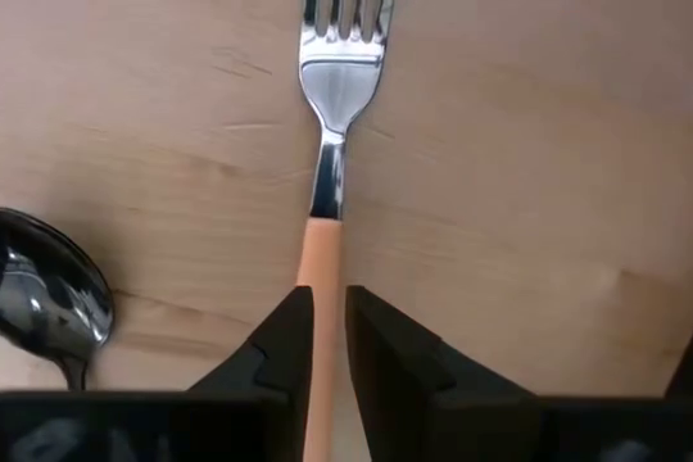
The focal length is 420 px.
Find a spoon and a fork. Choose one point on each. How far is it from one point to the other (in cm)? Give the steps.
Spoon: at (37, 289), depth ≈ 10.7 cm
Fork: at (339, 57), depth ≈ 11.0 cm
Gap in the image plane ≈ 9.9 cm
Depth gap = 11.0 - 10.7 = 0.3 cm
Distance = √(gap in the image plane² + depth gap²) = √(9.9² + 0.3²) = 9.9 cm
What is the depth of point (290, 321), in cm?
8.1
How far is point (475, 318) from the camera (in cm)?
12.7
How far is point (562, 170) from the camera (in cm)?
11.7
